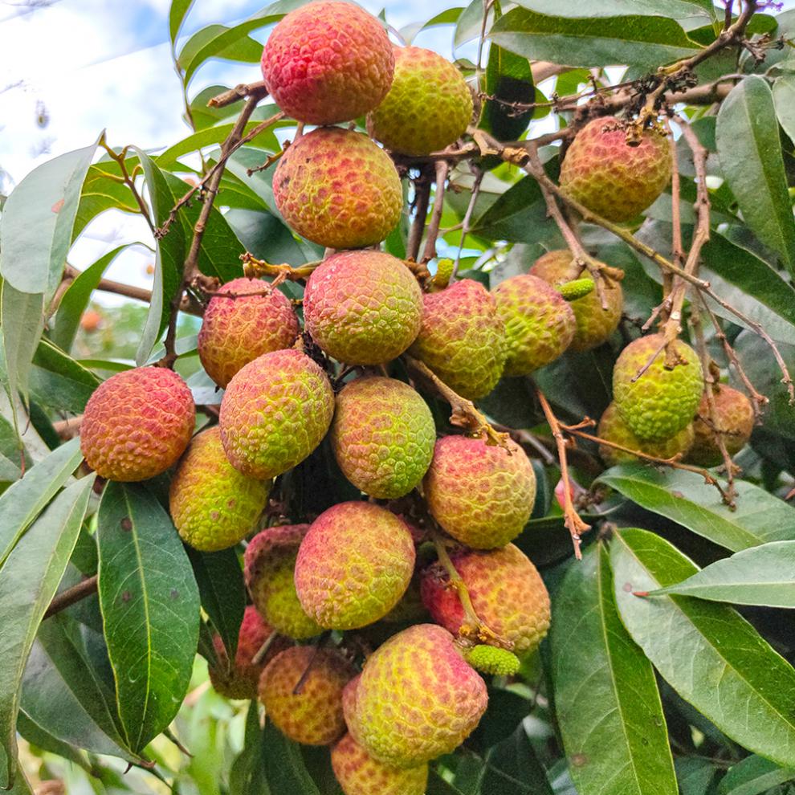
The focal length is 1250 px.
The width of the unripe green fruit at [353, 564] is 3.3 centimeters.
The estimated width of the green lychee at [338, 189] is 3.4 centimeters.
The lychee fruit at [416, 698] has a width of 3.1 centimeters.
